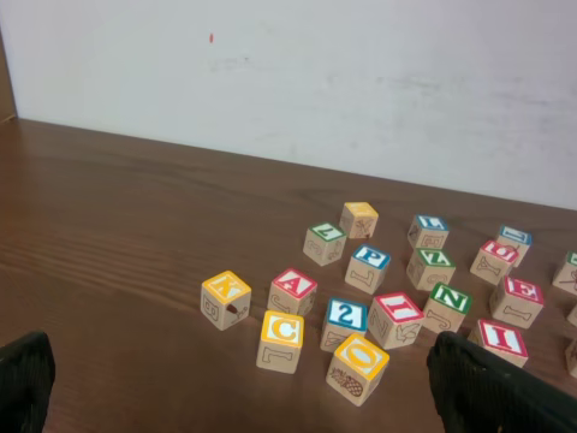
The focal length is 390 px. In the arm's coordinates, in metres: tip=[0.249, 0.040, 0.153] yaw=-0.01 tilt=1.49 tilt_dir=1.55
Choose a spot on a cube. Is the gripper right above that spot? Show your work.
Cube: at (295, 289)
Spot straight below the gripper: below the picture
Error right in the picture ≈ 0.060 m
Error up in the picture ≈ 0.181 m
Picture right, in the arm's axes = (cos(yaw), sin(yaw)) = (cos(-0.01), sin(-0.01)) = (1.000, -0.010)
Picture up, in the arm's axes = (-sin(yaw), cos(yaw)) = (0.010, 1.000)
Move = error right × picture right + error up × picture up = 0.060 × (1.000, -0.010) + 0.181 × (0.010, 1.000) = (0.062, 0.180) m
Goal = tip + move = (0.249, 0.040) + (0.062, 0.180) = (0.311, 0.220) m
Distance to move = √(0.062² + 0.180²) = 0.190 m
Lined up (within 0.02 m)? 0.190 ≥ 0.02, so no
